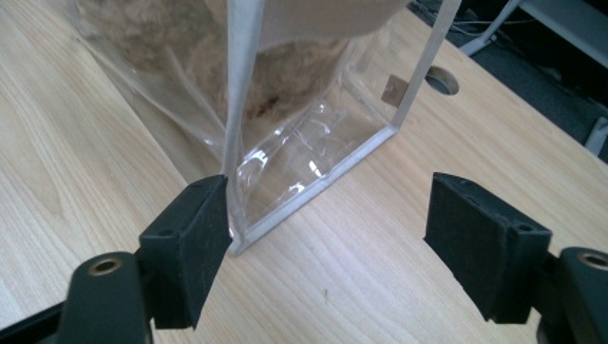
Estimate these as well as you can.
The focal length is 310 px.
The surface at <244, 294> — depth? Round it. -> It's about 8 in away.
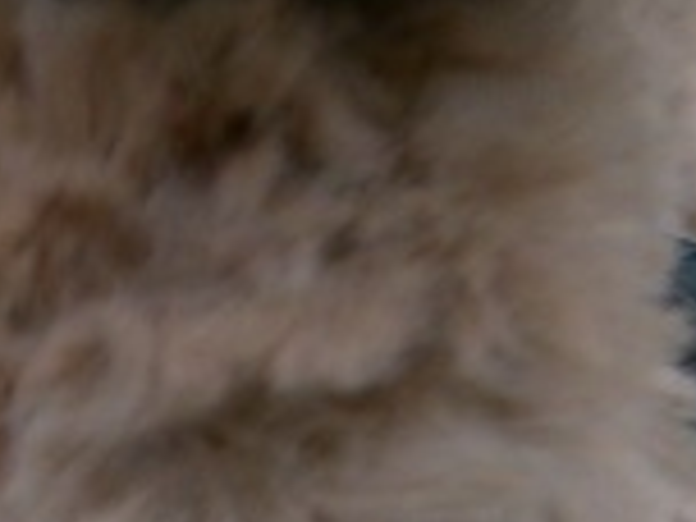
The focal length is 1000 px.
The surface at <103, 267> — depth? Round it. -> It's about 2 in away.
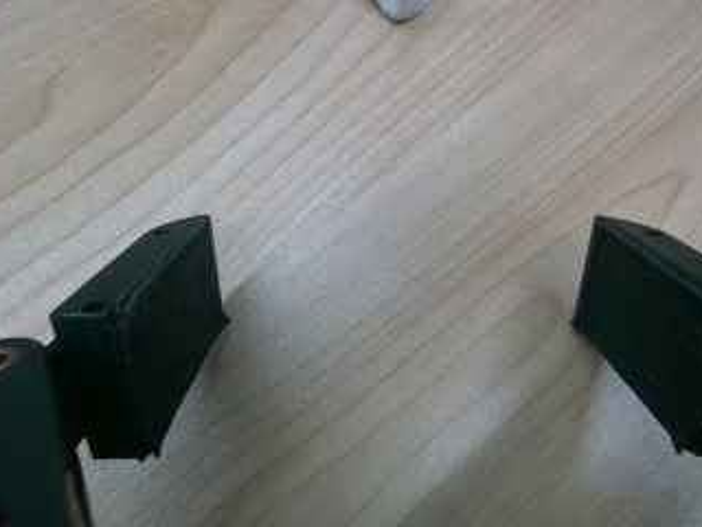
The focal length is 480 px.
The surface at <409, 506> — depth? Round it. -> It's about 4 in away.
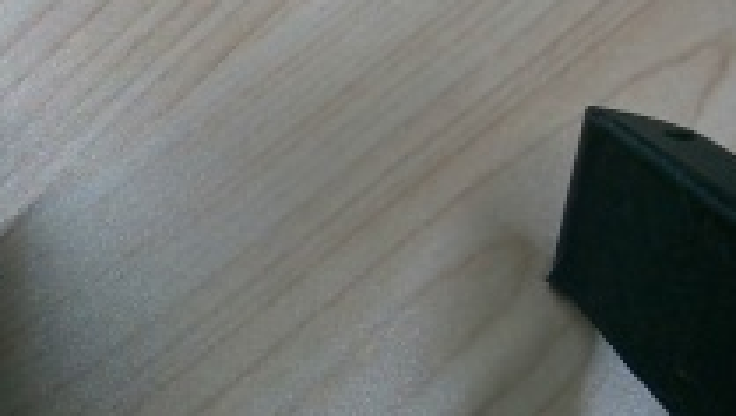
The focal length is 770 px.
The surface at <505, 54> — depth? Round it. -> It's about 5 in away.
